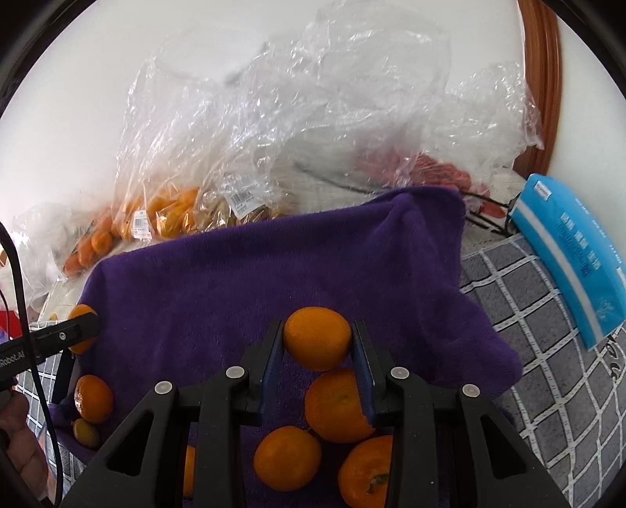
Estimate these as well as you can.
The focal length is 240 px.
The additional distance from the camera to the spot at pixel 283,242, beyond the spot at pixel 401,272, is 3.4 cm.
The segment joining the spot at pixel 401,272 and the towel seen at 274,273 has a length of 9.4 cm.
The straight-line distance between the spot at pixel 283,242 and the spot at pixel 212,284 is 7.0 cm.
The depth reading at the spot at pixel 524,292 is 13.5 cm.
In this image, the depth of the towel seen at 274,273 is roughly 18.5 cm.
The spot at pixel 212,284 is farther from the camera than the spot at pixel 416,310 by 5.2 cm.
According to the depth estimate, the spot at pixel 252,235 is 18.7 cm from the camera.
